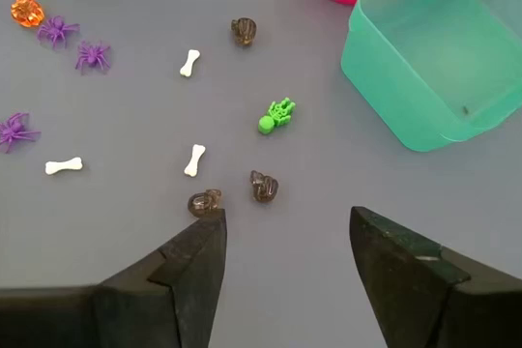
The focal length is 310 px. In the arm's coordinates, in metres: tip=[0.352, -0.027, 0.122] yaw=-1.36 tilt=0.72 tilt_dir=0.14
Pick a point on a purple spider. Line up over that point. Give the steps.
Purple spider: pixel (10, 130)
Where the gripper would land: (260, 259)
Gap right in the picture ≈ -0.190 m
Gap up in the picture ≈ 0.091 m
Picture right, in the arm's axes = (cos(yaw), sin(yaw)) = (cos(-1.36), sin(-1.36)) = (0.209, -0.978)
Picture up, in the arm's axes = (-sin(yaw), cos(yaw)) = (0.978, 0.209)
Move = gap right × picture right + gap up × picture up = -0.190 × (0.209, -0.978) + 0.091 × (0.978, 0.209) = (0.049, 0.205) m
Target = tip + move = (0.352, -0.027) + (0.049, 0.205) = (0.401, 0.178) m
Length of the move = √(0.049² + 0.205²) = 0.211 m
Already lined up (within 0.02 m)? 0.211 ≥ 0.02, so no
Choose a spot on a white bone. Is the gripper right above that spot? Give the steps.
White bone: pixel (198, 149)
Where the gripper would land: (260, 259)
Gap right in the picture ≈ -0.048 m
Gap up in the picture ≈ 0.080 m
Picture right, in the arm's axes = (cos(yaw), sin(yaw)) = (cos(-1.36), sin(-1.36)) = (0.209, -0.978)
Picture up, in the arm's axes = (-sin(yaw), cos(yaw)) = (0.978, 0.209)
Move = gap right × picture right + gap up × picture up = -0.048 × (0.209, -0.978) + 0.080 × (0.978, 0.209) = (0.068, 0.064) m
Target = tip + move = (0.352, -0.027) + (0.068, 0.064) = (0.420, 0.037) m
Length of the move = √(0.068² + 0.064²) = 0.093 m
Lined up (within 0.02 m)? 0.093 ≥ 0.02, so no
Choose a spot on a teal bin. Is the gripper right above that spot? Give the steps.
Teal bin: pixel (449, 61)
Where the gripper would land: (260, 259)
Gap right in the picture ≈ 0.173 m
Gap up in the picture ≈ 0.177 m
Picture right, in the arm's axes = (cos(yaw), sin(yaw)) = (cos(-1.36), sin(-1.36)) = (0.209, -0.978)
Picture up, in the arm's axes = (-sin(yaw), cos(yaw)) = (0.978, 0.209)
Move = gap right × picture right + gap up × picture up = 0.173 × (0.209, -0.978) + 0.177 × (0.978, 0.209) = (0.209, -0.132) m
Target = tip + move = (0.352, -0.027) + (0.209, -0.132) = (0.561, -0.159) m
Length of the move = √(0.209² + (-0.132)²) = 0.247 m
Lined up (within 0.02 m)? 0.247 ≥ 0.02, so no
